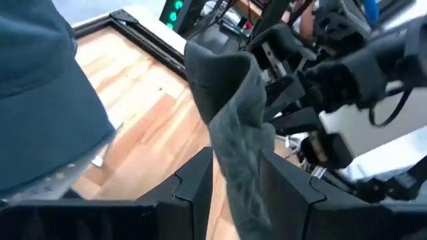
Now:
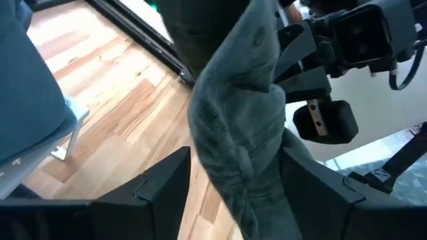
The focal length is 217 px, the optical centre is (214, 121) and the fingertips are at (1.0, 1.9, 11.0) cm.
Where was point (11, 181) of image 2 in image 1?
[65, 183]
